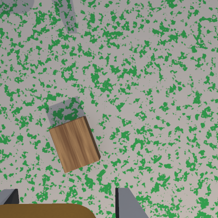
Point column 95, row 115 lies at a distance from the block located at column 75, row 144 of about five centimetres.
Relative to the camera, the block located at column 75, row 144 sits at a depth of twenty-six centimetres.
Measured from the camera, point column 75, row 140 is twenty-six centimetres away.
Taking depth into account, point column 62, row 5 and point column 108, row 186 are twenty-three centimetres apart.
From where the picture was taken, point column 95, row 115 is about twenty-nine centimetres away.
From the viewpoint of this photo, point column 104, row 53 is twenty-nine centimetres away.
